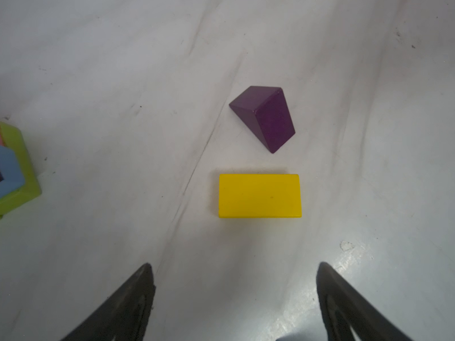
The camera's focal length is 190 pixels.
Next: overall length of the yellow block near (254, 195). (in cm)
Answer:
6.0
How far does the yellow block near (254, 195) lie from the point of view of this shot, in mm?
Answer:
141
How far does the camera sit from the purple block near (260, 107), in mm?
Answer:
141
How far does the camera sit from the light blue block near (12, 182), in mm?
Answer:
129
